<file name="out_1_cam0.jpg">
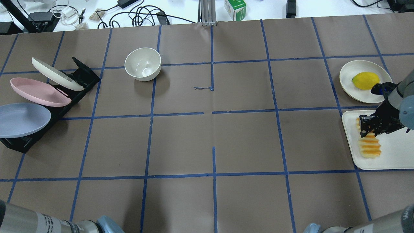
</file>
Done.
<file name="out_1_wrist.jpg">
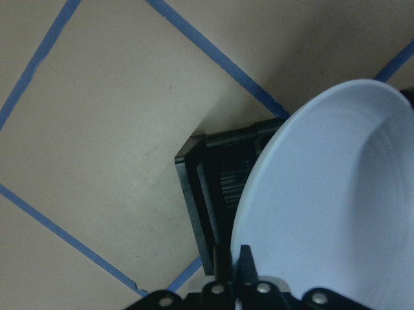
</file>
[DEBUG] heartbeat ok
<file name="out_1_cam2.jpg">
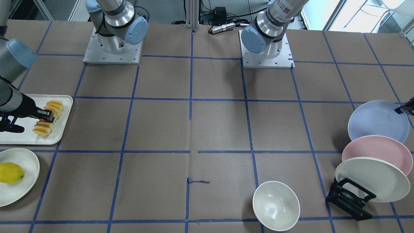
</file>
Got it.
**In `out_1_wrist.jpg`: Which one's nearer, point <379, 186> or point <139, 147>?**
point <379, 186>

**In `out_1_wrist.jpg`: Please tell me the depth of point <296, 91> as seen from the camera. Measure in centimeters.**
24.8 centimeters

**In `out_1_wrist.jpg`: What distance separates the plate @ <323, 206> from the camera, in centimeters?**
21.2 centimeters

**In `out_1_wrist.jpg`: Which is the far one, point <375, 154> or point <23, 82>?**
point <23, 82>

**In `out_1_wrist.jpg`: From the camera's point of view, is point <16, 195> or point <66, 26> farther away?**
point <16, 195>

